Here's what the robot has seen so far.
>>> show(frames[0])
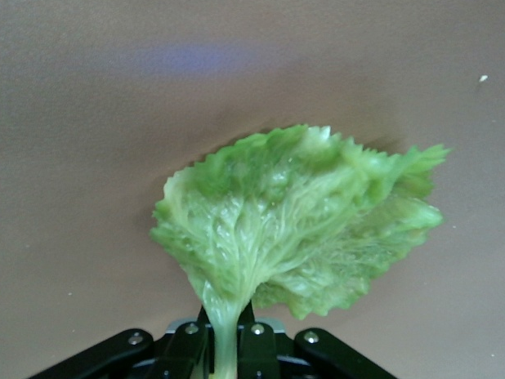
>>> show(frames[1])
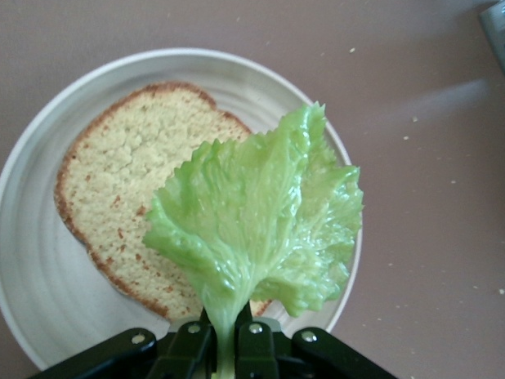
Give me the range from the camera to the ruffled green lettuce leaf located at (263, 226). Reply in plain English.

Looking through the camera, the ruffled green lettuce leaf located at (263, 226) is about 0.125 m away.

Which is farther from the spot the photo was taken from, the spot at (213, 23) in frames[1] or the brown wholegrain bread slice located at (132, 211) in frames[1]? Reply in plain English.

Given the spot at (213, 23) in frames[1] and the brown wholegrain bread slice located at (132, 211) in frames[1], the farther one from the lens is the spot at (213, 23) in frames[1].

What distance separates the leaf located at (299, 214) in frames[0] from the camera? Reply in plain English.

From the look of it, the leaf located at (299, 214) in frames[0] is 0.120 m from the camera.

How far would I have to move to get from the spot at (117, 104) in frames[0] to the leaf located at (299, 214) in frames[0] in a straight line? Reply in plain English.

The spot at (117, 104) in frames[0] and the leaf located at (299, 214) in frames[0] are 0.074 m apart.

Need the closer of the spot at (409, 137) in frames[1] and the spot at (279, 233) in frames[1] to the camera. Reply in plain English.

Of the spot at (409, 137) in frames[1] and the spot at (279, 233) in frames[1], the lower depth value goes to the spot at (279, 233) in frames[1].

